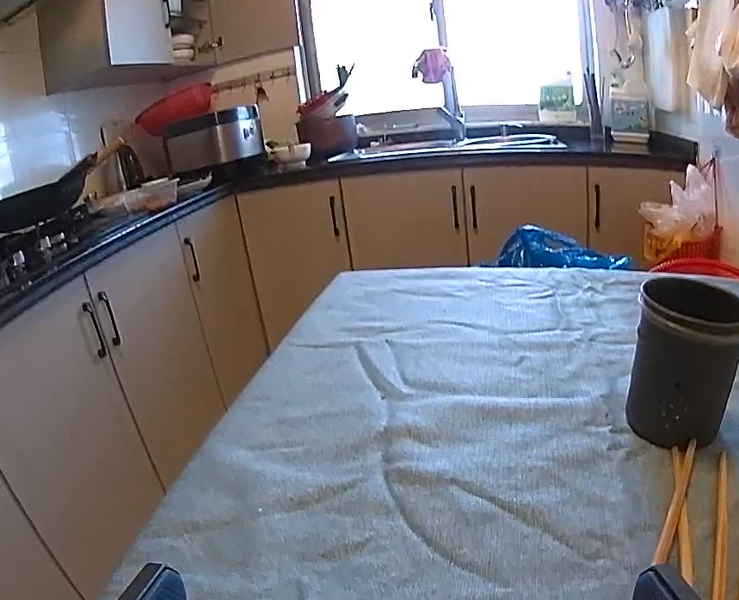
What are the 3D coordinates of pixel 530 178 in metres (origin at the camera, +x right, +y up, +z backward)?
(0.458, 0.372, -1.482)

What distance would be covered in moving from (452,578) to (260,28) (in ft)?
7.289

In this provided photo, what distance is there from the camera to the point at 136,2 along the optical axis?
1.458m

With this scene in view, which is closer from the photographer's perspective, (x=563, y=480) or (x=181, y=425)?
(x=563, y=480)

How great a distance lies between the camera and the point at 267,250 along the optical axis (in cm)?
174.1

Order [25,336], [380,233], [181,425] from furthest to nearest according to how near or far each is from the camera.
[380,233] > [181,425] > [25,336]

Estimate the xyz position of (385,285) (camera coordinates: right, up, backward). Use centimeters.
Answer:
(2.0, 1.8, -66.9)

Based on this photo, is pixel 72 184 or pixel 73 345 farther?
pixel 72 184

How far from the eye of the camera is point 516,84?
1.959 metres

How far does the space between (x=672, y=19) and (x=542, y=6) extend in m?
0.659

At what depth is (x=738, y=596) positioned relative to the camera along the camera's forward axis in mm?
190

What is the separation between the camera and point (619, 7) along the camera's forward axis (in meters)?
1.593

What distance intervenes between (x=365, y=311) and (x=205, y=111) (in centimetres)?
174.2

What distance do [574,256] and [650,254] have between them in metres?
0.486

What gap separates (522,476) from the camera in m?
0.311

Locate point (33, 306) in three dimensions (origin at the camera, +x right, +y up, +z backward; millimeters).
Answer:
(-634, 22, -859)

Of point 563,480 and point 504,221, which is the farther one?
point 504,221

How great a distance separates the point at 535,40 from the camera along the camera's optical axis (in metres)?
1.883

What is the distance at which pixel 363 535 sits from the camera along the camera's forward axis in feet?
0.919

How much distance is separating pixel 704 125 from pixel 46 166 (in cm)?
199.0

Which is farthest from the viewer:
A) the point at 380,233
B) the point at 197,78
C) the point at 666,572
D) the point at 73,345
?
the point at 197,78

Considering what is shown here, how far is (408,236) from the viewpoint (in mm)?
1625

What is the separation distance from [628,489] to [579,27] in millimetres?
2071
